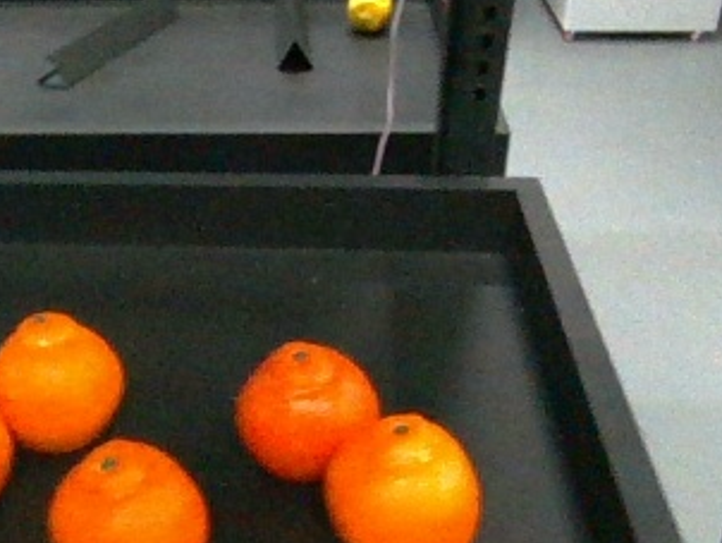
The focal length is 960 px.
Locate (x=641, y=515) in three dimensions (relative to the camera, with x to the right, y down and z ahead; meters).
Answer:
(0.169, 0.149, 0.593)

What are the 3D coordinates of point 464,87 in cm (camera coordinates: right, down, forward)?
(9.3, -16.7, 89.2)

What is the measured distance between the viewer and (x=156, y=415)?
2.373 feet

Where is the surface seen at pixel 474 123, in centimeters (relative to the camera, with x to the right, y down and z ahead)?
(10.3, -13.7, 90.8)

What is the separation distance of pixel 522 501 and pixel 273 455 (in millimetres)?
174

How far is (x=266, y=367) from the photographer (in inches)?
25.50

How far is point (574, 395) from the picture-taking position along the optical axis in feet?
2.335

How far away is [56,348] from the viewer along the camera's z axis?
0.648 metres

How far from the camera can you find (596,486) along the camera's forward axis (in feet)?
2.103

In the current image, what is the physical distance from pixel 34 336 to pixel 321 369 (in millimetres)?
206

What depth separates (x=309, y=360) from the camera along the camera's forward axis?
2.104 ft

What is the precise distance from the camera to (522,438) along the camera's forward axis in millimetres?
715

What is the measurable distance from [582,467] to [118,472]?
1.042 feet

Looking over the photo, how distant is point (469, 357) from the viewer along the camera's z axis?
0.800 meters

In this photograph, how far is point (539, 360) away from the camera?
79.3 centimetres
